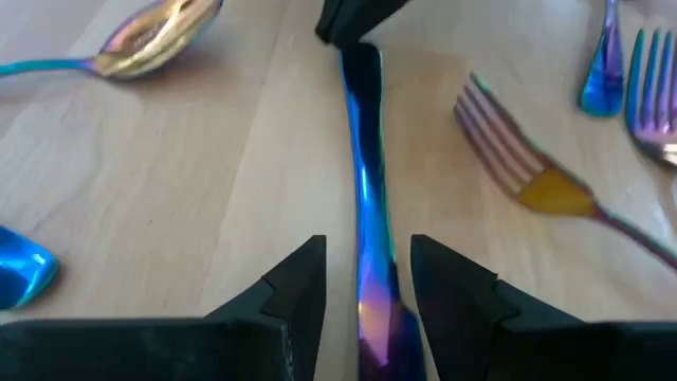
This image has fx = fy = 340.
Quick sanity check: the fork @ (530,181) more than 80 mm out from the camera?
yes

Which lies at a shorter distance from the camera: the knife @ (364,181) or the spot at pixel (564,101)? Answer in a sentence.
Depth-wise, of the knife @ (364,181) and the spot at pixel (564,101), the nearer is the knife @ (364,181).

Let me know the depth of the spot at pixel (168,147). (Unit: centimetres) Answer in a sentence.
From the lens, the spot at pixel (168,147) is about 13.3 cm away.

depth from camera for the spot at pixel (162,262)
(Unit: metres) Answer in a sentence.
Along the camera's viewing axis, the spot at pixel (162,262) is 0.110 m out.

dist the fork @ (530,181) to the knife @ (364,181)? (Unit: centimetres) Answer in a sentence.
The distance separating the fork @ (530,181) and the knife @ (364,181) is roughly 5.9 cm.

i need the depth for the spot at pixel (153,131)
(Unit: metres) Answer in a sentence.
Along the camera's viewing axis, the spot at pixel (153,131) is 0.136 m out.

